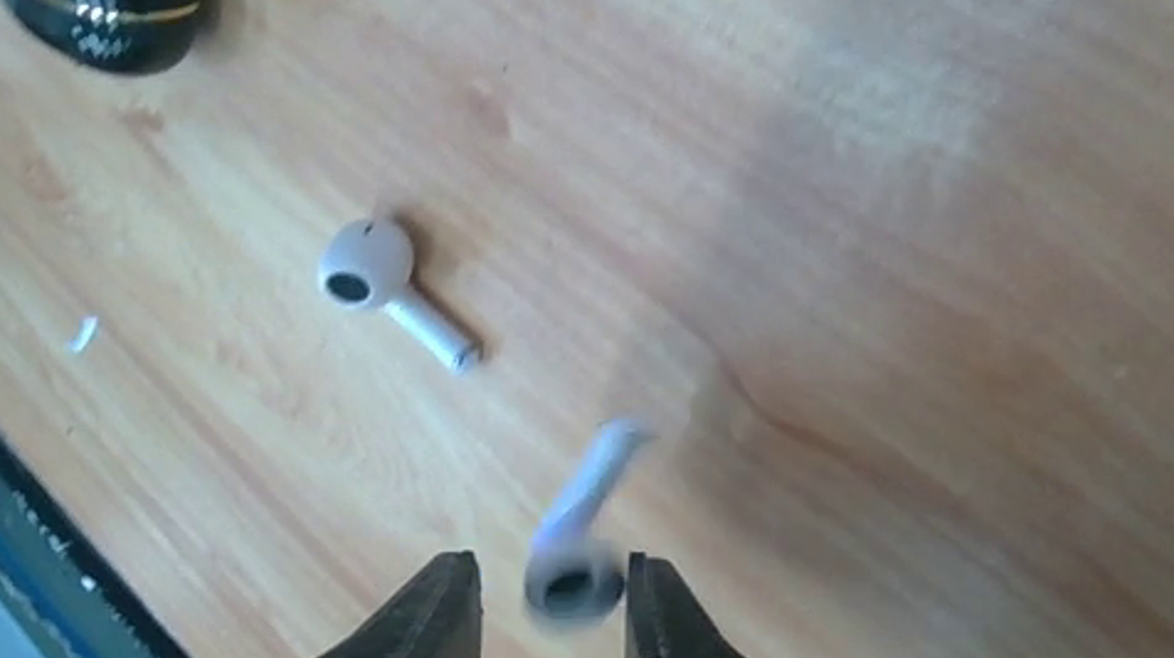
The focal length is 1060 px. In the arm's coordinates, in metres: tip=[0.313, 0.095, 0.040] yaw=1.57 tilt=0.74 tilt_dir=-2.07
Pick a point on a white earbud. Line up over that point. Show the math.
White earbud: pixel (363, 272)
Spot straight below the gripper: (662, 489)
Offset right in the image ≈ -0.051 m
Offset up in the image ≈ 0.028 m
Image right, in the arm's axes = (cos(yaw), sin(yaw)) = (cos(1.57), sin(1.57)) = (0.001, 1.000)
Image up, in the arm's axes = (-sin(yaw), cos(yaw)) = (-1.000, 0.001)
Move = offset right × image right + offset up × image up = -0.051 × (0.001, 1.000) + 0.028 × (-1.000, 0.001) = (-0.028, -0.051) m
Goal = tip + move = (0.313, 0.095) + (-0.028, -0.051) = (0.285, 0.044) m
Length of the move = √((-0.028)² + (-0.051)²) = 0.058 m
Already lined up (within 0.02 m)? 0.058 ≥ 0.02, so no
